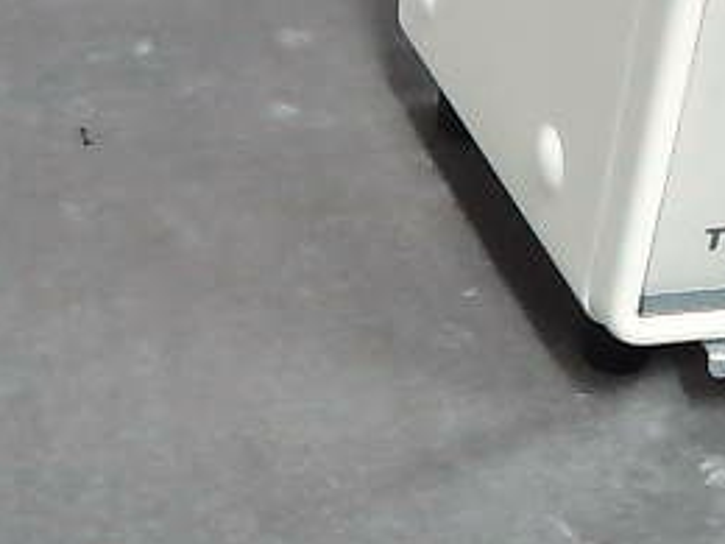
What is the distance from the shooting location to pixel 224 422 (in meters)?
0.332

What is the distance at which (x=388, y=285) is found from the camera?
0.393 metres

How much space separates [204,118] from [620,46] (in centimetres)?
22.3

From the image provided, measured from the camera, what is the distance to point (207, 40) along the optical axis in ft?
1.828

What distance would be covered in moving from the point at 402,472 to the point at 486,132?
0.126 metres

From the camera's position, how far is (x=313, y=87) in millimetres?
520

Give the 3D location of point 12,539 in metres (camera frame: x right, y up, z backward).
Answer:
(-0.082, -0.063, -0.291)

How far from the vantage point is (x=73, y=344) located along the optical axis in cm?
35.9

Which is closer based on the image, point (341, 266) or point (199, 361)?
point (199, 361)

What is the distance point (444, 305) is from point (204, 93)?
0.574ft

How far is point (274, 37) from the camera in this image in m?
0.562

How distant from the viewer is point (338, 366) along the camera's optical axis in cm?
35.6

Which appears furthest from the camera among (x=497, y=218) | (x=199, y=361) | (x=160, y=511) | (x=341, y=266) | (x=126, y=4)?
(x=126, y=4)

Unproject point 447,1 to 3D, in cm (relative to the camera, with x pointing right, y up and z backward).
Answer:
(2.8, 9.0, -42.9)

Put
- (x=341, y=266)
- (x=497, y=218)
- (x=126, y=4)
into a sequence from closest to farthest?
1. (x=341, y=266)
2. (x=497, y=218)
3. (x=126, y=4)

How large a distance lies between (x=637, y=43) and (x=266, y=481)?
136 millimetres

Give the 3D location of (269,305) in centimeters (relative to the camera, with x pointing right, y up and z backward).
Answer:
(-2.8, -1.0, -38.1)

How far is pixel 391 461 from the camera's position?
1.058ft

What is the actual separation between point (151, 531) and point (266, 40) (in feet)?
1.015

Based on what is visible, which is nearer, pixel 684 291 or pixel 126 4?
pixel 684 291

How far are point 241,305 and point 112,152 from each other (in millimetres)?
115

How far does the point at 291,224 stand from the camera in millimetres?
423

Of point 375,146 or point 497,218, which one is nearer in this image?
point 497,218
